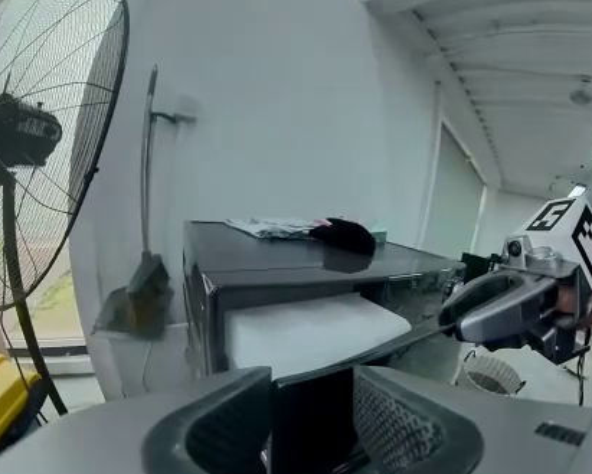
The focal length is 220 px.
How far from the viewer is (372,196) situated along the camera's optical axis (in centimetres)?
143.8

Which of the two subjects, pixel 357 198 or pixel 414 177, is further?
pixel 414 177

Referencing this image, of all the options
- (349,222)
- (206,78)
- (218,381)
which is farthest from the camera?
(206,78)

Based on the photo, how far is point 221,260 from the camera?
23.9cm

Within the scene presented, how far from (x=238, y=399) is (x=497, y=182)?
5800 mm

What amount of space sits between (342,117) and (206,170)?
0.814 meters

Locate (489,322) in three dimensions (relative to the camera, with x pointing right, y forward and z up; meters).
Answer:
(0.159, 0.132, -0.067)

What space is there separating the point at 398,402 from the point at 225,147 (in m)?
0.939

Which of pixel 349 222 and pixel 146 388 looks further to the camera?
pixel 146 388

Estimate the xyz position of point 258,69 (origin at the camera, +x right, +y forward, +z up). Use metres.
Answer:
(-0.171, 0.842, 0.733)

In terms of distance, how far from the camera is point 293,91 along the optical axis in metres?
0.959

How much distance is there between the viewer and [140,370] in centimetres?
54.1

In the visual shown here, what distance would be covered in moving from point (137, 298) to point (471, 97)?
3.519m

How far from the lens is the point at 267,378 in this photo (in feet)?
0.325

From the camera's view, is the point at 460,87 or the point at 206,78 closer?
the point at 206,78

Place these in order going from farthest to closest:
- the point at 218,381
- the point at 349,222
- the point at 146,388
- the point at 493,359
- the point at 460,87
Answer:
the point at 460,87, the point at 493,359, the point at 146,388, the point at 349,222, the point at 218,381

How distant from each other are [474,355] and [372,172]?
1.434m

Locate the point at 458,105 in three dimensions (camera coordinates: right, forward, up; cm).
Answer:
(188.0, 201.8, 161.9)

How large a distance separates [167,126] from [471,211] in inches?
176.55

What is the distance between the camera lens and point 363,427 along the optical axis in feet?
0.273

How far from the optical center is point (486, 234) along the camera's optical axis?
3.686 metres

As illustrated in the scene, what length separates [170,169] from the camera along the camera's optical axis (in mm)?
735

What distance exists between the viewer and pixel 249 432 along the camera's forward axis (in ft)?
0.277
